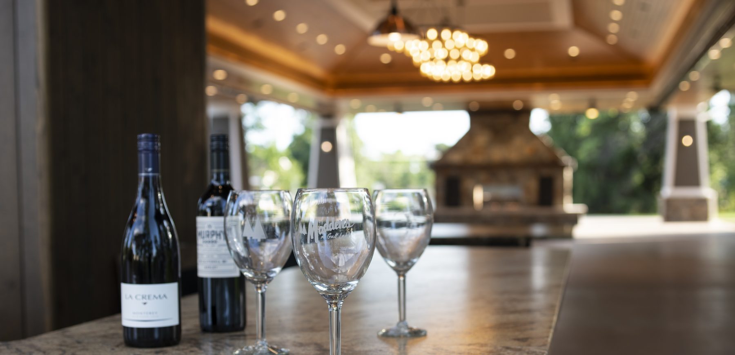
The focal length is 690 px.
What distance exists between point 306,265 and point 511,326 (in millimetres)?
519

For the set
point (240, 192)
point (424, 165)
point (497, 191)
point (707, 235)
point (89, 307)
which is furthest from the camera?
point (424, 165)

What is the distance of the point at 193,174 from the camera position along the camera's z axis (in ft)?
11.3

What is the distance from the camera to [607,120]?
23.8 m

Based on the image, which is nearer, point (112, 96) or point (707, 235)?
point (112, 96)

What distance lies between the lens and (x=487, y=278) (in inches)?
67.6

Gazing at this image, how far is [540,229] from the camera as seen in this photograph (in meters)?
4.13

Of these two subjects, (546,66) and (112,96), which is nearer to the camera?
(112,96)

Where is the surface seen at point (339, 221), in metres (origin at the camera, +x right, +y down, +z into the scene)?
(-0.03, 0.05, 0.71)

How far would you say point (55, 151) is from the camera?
2.51 meters

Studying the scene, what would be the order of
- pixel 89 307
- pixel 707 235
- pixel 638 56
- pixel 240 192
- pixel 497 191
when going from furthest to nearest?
pixel 497 191 → pixel 638 56 → pixel 707 235 → pixel 89 307 → pixel 240 192

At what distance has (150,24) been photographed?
3143 millimetres

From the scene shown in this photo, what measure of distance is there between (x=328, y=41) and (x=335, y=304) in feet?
36.1

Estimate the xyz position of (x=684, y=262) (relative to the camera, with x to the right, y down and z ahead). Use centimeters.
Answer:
(289, 77, 634)

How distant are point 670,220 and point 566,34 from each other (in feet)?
18.6

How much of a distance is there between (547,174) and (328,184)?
4.67 metres

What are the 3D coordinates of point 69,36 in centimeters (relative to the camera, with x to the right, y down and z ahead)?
(-112, -53, 262)

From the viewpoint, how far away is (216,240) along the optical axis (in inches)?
40.5

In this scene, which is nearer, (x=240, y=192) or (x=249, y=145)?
(x=240, y=192)

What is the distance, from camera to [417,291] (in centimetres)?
151

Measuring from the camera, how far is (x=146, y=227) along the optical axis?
103 cm

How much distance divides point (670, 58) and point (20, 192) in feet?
31.5

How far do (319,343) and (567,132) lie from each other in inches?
974
